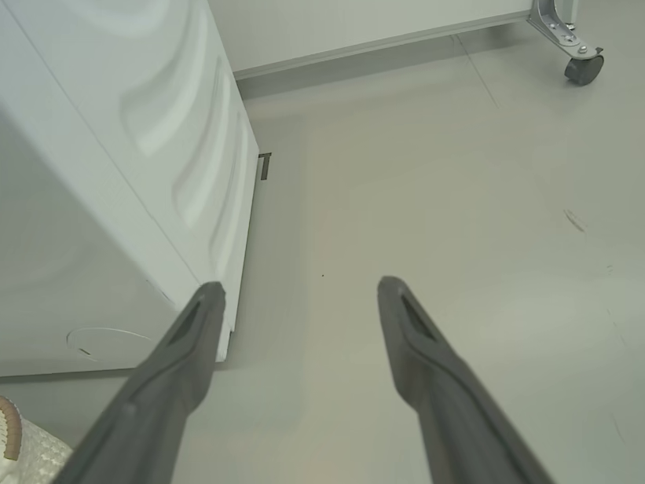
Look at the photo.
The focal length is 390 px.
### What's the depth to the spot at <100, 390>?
49.1 cm

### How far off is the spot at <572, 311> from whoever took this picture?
44.2 cm

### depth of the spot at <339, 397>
42.7 cm

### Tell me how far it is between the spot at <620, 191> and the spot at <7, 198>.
67.6 cm

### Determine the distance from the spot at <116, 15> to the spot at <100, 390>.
44.1 cm

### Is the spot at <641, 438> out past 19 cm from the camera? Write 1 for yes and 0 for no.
1

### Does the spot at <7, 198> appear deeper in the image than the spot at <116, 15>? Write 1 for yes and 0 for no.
0

